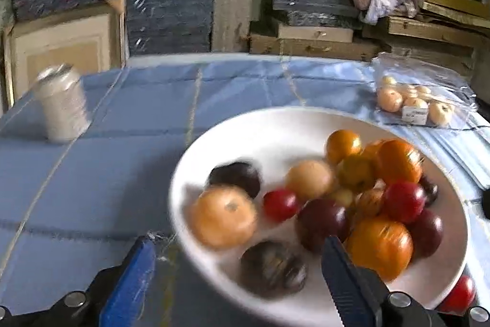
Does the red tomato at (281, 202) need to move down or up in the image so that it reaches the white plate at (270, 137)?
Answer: Up.
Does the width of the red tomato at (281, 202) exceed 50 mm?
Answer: No.
